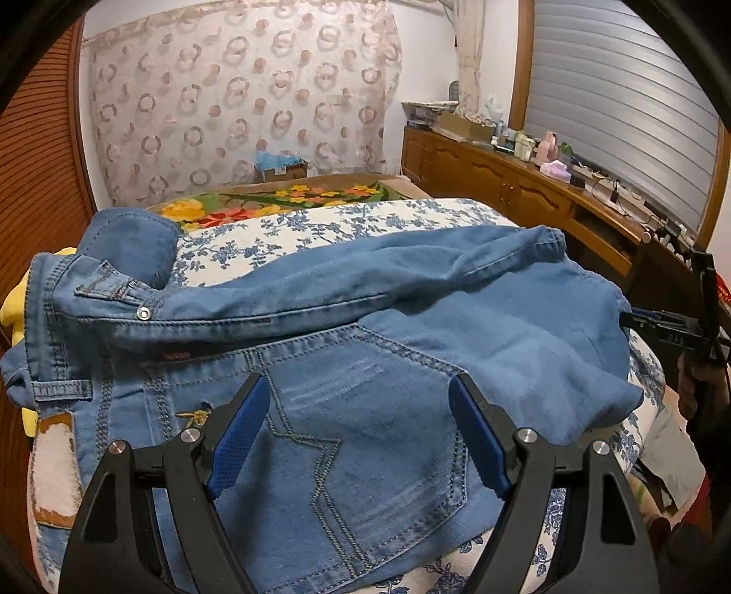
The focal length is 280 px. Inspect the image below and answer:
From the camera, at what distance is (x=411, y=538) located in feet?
0.33

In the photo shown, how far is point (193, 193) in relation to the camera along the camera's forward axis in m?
1.59

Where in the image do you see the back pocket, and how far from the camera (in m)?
[366, 447], 0.125 m

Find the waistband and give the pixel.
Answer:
[60,320]

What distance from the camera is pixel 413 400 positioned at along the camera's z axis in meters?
0.14

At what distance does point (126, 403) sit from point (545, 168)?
63.33 inches

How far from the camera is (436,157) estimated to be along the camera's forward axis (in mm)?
1649

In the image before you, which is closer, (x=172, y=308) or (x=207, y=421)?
(x=207, y=421)

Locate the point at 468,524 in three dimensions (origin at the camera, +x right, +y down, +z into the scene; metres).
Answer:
(0.055, 0.108, 0.104)

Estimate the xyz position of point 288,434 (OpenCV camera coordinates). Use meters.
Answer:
(-0.034, 0.061, 0.125)

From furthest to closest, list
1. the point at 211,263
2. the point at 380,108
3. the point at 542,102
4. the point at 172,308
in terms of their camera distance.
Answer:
1. the point at 380,108
2. the point at 542,102
3. the point at 211,263
4. the point at 172,308

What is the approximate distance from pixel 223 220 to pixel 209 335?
98.0 centimetres

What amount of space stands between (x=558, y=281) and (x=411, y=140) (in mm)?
1986

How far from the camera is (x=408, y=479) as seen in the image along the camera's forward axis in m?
0.12

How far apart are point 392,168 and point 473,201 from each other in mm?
1806

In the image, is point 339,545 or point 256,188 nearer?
point 339,545

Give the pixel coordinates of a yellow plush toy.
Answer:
(12, 311)

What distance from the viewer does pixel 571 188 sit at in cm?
97.1

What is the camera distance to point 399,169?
204.7 cm

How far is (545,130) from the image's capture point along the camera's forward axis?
1202 millimetres
